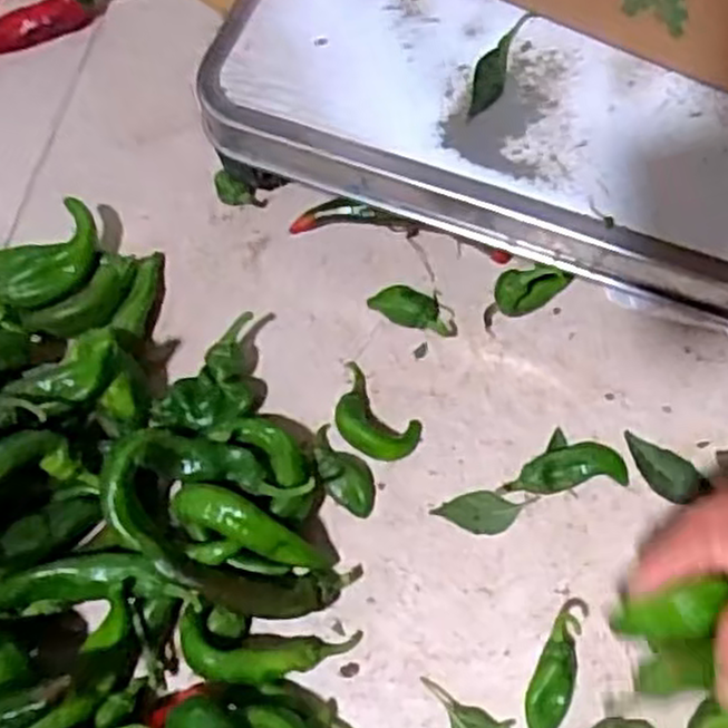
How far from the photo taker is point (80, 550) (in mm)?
431

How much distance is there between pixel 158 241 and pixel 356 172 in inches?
5.68

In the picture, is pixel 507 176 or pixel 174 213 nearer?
pixel 507 176

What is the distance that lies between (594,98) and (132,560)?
1.038 feet

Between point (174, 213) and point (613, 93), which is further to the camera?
point (174, 213)

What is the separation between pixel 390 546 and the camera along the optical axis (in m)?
0.441

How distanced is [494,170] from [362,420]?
144 millimetres

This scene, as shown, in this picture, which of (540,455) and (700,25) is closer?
(700,25)

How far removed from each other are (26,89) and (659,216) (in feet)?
1.281

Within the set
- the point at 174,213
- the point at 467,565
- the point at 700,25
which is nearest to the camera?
the point at 700,25

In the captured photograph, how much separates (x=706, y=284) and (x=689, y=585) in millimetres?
140

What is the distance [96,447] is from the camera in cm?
45.4

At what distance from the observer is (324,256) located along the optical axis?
1.650ft

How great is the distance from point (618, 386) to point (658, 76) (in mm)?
159

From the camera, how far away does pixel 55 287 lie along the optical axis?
0.487m

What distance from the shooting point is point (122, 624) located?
41.2 centimetres

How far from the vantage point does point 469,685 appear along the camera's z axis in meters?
0.413

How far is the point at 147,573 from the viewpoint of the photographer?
411 mm

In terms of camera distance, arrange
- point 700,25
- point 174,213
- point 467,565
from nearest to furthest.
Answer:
point 700,25
point 467,565
point 174,213

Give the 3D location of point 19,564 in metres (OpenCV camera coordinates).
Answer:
(-0.162, 0.095, 0.419)

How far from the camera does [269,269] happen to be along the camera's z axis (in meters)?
0.504

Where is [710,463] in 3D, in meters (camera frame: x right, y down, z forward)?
(0.181, 0.052, 0.439)

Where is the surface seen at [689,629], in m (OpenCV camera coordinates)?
(0.130, 0.106, 0.333)
